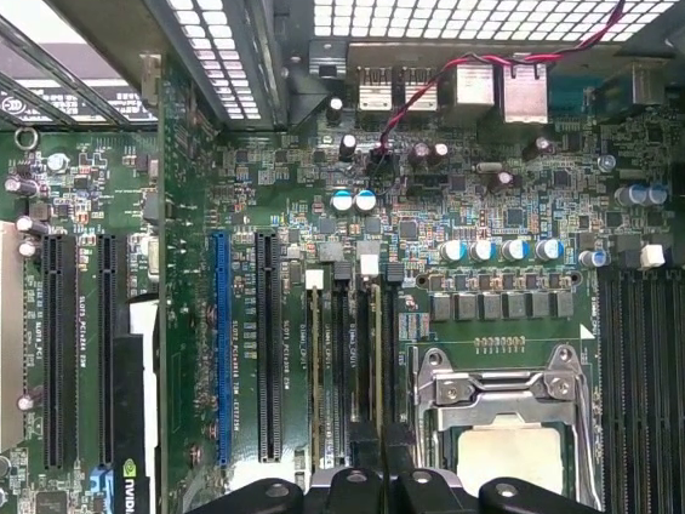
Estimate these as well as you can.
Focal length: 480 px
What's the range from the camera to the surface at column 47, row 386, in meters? 0.182 m.
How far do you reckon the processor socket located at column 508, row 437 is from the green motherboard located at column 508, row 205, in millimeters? 96 mm.
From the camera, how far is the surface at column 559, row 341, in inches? 7.9 in.
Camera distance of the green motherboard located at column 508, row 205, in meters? 0.203 m.
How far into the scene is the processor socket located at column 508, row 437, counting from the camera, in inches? 7.6 in.
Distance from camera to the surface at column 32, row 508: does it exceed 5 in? Yes.
